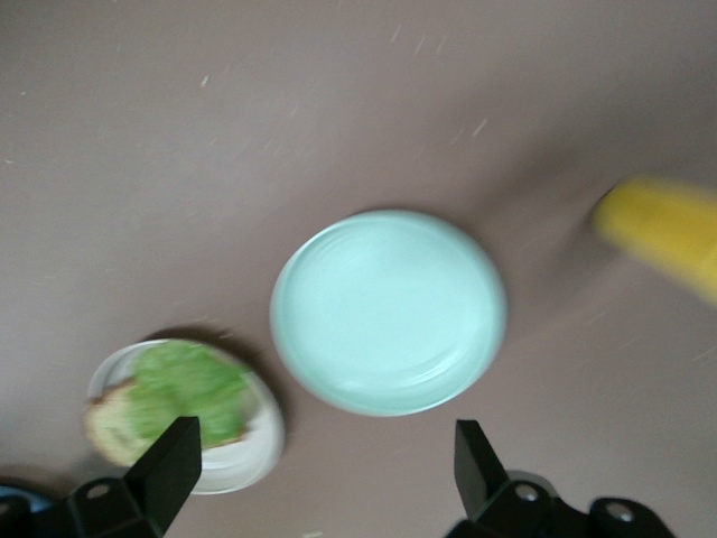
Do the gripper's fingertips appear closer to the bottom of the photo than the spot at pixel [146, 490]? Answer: no
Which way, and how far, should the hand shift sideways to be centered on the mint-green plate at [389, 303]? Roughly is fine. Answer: 4 centimeters right
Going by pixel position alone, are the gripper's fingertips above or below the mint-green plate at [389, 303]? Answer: below
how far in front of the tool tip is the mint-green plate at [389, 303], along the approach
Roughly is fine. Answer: 24 centimeters
